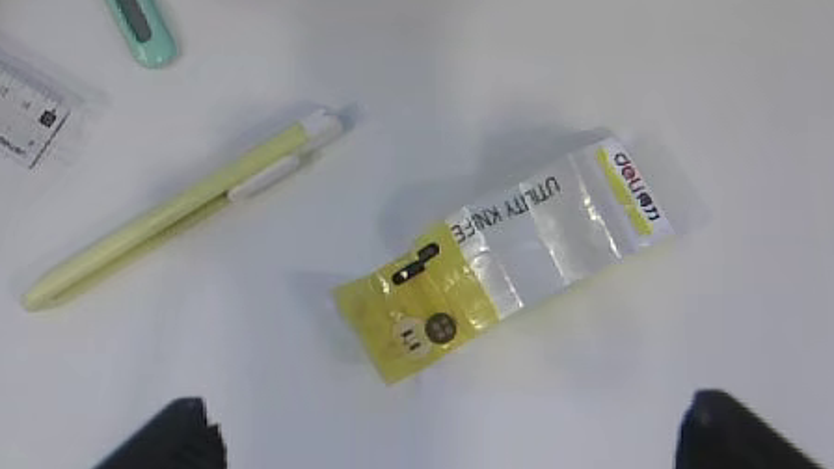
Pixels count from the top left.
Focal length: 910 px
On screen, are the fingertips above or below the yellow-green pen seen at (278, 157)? below
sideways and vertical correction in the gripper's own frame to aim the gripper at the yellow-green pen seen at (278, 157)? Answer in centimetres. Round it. left by 5 and down by 4
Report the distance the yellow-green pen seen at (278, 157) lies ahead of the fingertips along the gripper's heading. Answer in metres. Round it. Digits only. 0.21
